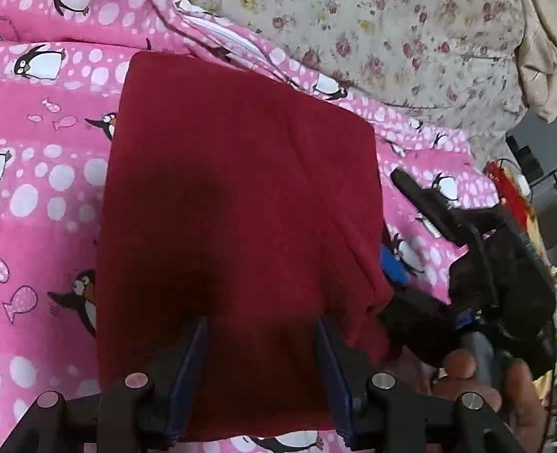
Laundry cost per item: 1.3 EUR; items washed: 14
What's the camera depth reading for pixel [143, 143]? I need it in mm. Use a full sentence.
From the lens, pixel [143, 143] is about 134 millimetres away.
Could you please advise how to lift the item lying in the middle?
Gently, keeping its folds in place.
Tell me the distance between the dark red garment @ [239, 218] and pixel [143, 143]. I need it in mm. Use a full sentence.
The distance of the dark red garment @ [239, 218] from pixel [143, 143] is about 60 millimetres.
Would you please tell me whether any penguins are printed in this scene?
Yes, there are penguins printed in the scene.
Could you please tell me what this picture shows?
A folded dark red garment lies on a pink patterned cloth, with black gripper jaws in front of it and a hand holding another black device at the right.
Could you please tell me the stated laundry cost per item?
The laundry cost per item is 1.3 EUR.
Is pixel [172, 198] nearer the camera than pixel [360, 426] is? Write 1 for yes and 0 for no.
0
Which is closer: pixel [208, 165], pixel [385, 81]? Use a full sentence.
Of pixel [208, 165] and pixel [385, 81], the camera is closer to pixel [208, 165].
